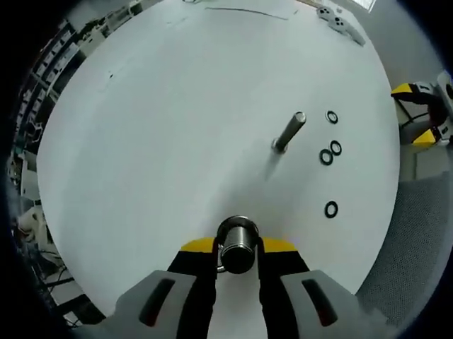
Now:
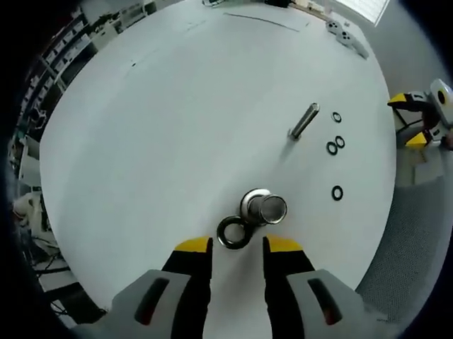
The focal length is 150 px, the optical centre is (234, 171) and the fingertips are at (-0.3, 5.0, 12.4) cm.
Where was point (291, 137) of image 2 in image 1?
[275, 149]
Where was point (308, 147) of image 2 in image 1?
[298, 159]
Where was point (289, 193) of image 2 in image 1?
[277, 212]
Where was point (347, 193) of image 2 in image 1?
[343, 208]
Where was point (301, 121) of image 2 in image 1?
[286, 132]
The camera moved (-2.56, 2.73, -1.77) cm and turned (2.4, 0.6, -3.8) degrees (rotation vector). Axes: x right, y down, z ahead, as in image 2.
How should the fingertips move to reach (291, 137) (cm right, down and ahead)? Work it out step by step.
Same point in image 1: (275, 149)
Lens distortion: too large to triangulate
Estimated depth ≈ 17.1 cm
Right of the camera ≈ 7.0 cm
Down from the camera ≈ -4.2 cm
Offset = (right, down, depth) − fingertips = (7.0, -4.2, 17.1) − (-0.3, 5.0, 12.4) = (7.3, -9.2, 4.7) cm
Would the fingertips close on that exact spot? no
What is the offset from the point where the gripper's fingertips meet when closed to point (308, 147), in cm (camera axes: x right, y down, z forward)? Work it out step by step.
Same point in image 1: (298, 159)
Lens distortion: small
With the camera's turn undone = (298, 159) rotated by (-2.4, -0.6, 3.8) degrees = (296, 170)
Shift in y = 170 − 147 = 23 px
Pixels from centre = 170 − 171 = -1 px
Depth = (focal length × move down − pixels from centre × move ahead) ÷ shift = (150 × 2.73 − (-1) × (-1.77)) ÷ 23 = (409.5 − 1.77) ÷ 23 = 407.73 ÷ 23 = 17.7 cm
Right of the camera ≈ 9.8 cm
Down from the camera ≈ -3.1 cm
Offset = (right, down, depth) − fingertips = (9.8, -3.1, 17.7) − (-0.3, 5.0, 12.4) = (10.1, -8.1, 5.3) cm
Would the fingertips close on that exact spot? no
